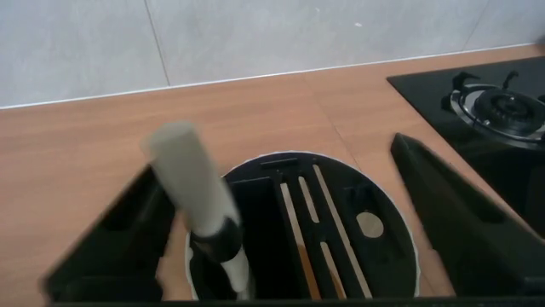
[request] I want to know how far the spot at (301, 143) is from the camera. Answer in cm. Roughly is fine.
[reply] About 52 cm from the camera.
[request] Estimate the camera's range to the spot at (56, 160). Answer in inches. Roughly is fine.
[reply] Maybe 17 in.
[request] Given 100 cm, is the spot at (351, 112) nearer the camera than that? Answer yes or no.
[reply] Yes
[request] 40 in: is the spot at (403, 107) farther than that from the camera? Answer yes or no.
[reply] No
